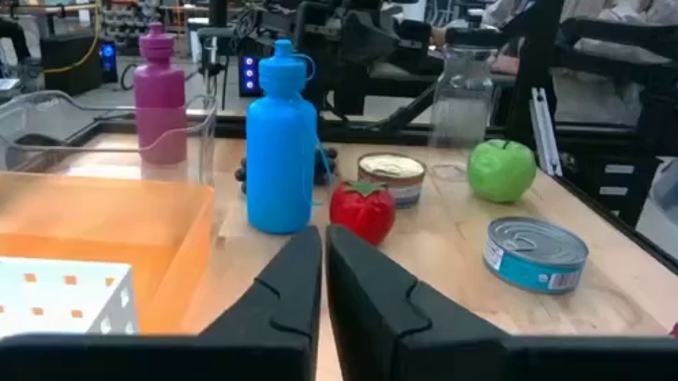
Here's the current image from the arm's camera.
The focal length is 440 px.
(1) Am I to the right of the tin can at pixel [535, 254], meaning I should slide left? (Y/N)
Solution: N.
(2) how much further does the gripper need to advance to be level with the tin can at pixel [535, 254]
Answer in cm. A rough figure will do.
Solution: 25 cm.
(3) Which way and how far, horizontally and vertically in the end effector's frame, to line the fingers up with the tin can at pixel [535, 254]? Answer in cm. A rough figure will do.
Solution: Right 21 cm, down 15 cm.
